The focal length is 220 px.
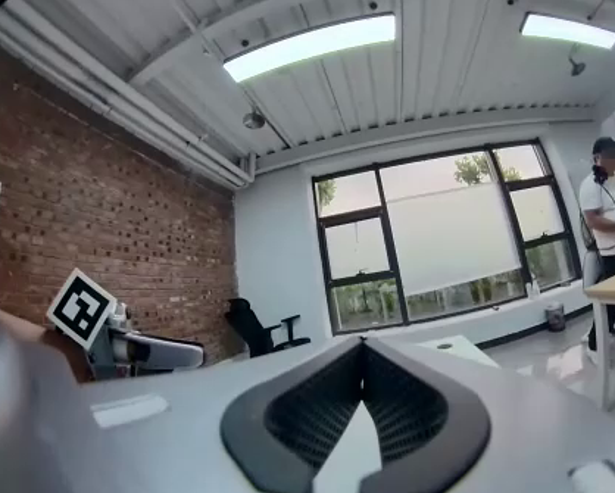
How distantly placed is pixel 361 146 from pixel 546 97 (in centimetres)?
265.6

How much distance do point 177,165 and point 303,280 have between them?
6.218 feet

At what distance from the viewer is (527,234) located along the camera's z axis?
189.4 cm

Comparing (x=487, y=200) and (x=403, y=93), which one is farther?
(x=487, y=200)

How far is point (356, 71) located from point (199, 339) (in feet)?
9.72

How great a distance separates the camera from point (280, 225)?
2.85 meters

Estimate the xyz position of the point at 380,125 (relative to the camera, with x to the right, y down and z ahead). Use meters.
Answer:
(0.838, -1.489, 2.368)

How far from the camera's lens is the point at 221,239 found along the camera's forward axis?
2.79 meters

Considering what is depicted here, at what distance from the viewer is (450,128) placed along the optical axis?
2063 mm

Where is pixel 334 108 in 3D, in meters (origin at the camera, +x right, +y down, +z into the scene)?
(0.232, -1.473, 2.100)

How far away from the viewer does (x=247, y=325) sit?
2.41m

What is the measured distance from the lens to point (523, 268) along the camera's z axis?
185.9 centimetres

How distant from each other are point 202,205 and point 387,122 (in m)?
2.42

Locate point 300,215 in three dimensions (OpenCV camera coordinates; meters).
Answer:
(-0.089, -0.385, 2.784)

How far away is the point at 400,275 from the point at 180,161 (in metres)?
2.82

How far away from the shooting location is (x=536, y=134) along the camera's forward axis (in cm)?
177.7

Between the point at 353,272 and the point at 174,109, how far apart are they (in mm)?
2655

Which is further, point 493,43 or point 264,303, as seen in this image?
point 264,303

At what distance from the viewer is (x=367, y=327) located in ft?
8.49

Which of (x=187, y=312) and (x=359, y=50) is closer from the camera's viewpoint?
(x=359, y=50)

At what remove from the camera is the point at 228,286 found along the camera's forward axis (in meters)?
2.77
